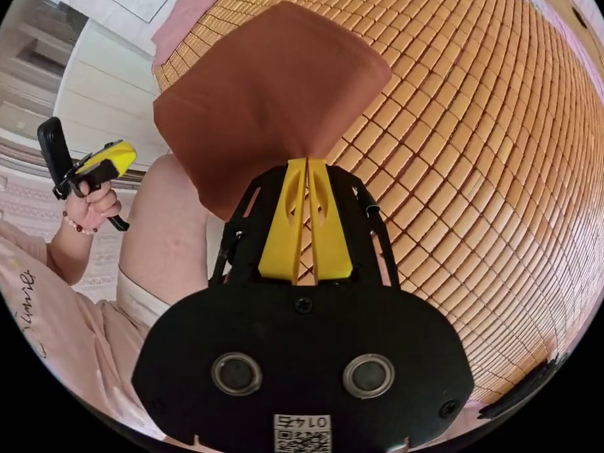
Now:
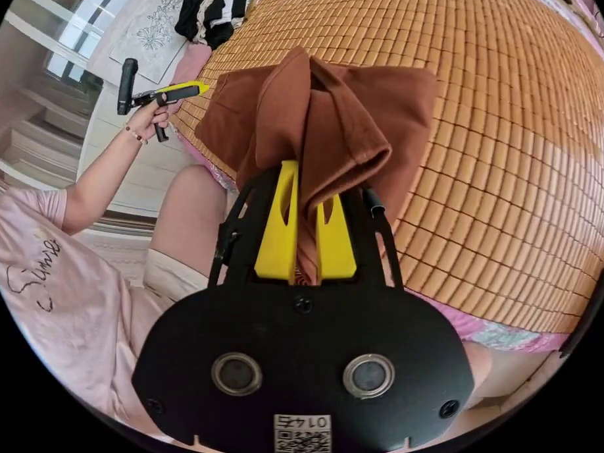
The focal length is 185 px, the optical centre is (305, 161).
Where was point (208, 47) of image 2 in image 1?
out of view
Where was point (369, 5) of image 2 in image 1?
[463, 12]
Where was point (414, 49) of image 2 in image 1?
[509, 117]
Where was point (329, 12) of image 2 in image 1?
out of view
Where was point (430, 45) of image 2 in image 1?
[524, 118]
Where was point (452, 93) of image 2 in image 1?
[523, 201]
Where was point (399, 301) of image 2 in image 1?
on the gripper
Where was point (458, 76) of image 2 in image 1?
[535, 178]
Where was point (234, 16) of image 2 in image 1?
out of view
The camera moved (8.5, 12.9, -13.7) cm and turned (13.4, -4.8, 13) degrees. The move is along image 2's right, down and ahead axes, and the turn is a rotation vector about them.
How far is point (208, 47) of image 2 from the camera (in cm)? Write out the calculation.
Same point in image 1: out of view, so can't triangulate
Depth by eye ≈ 73.5 cm
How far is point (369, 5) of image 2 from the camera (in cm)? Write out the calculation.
Same point in image 1: (463, 12)
Lens distortion: too large to triangulate
Depth by eye ≈ 39.0 cm
